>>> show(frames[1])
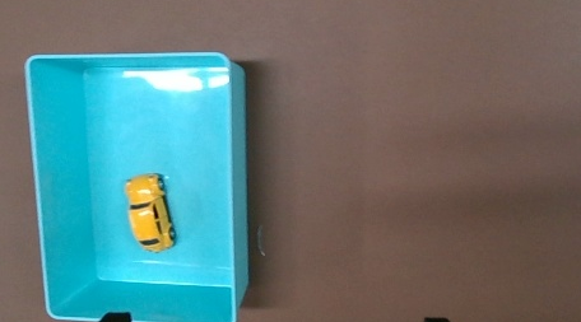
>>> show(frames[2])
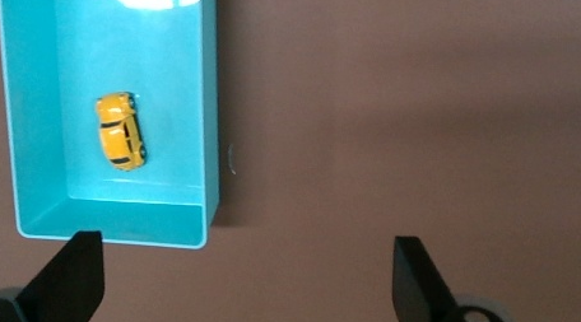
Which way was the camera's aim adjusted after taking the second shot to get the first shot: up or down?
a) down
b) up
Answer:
b
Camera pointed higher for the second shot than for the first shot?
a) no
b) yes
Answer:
a
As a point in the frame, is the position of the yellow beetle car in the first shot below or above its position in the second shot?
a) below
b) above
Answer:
a
